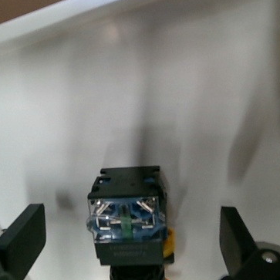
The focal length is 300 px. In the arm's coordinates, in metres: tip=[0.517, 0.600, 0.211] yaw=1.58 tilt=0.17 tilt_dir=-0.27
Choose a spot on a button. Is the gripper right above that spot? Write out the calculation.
Button: at (126, 215)
Going straight down, the gripper lands at: (134, 212)
Offset right in the image ≈ -0.001 m
Offset up in the image ≈ 0.013 m
Image right, in the arm's axes = (cos(yaw), sin(yaw)) = (cos(1.58), sin(1.58)) = (-0.009, 1.000)
Image up, in the arm's axes = (-sin(yaw), cos(yaw)) = (-1.000, -0.009)
Move = offset right × image right + offset up × image up = -0.001 × (-0.009, 1.000) + 0.013 × (-1.000, -0.009) = (-0.013, -0.001) m
Target = tip + move = (0.517, 0.600) + (-0.013, -0.001) = (0.504, 0.599) m
Distance to move = √((-0.013)² + (-0.001)²) = 0.013 m
Lined up (within 0.02 m)? 0.013 < 0.02, so yes
